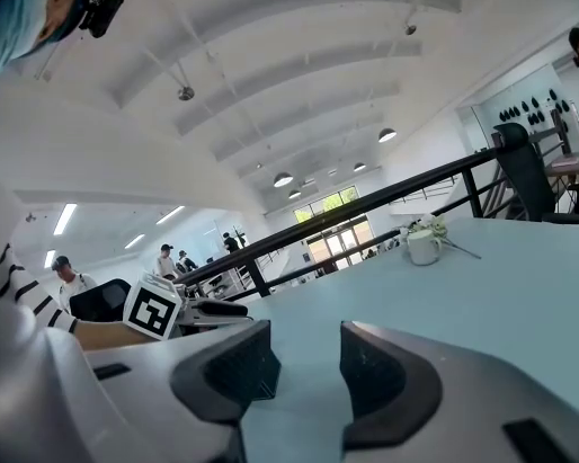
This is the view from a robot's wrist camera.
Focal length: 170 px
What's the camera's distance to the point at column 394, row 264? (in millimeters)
I'd say 545 millimeters.

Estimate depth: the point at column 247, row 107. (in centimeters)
Around 329.5 centimeters.

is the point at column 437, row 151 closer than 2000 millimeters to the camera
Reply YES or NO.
NO

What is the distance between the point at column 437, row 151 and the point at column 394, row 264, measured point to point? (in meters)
approx 5.551 meters

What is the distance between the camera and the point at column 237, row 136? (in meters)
4.111 meters.

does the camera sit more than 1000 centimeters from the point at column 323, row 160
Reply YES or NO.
NO

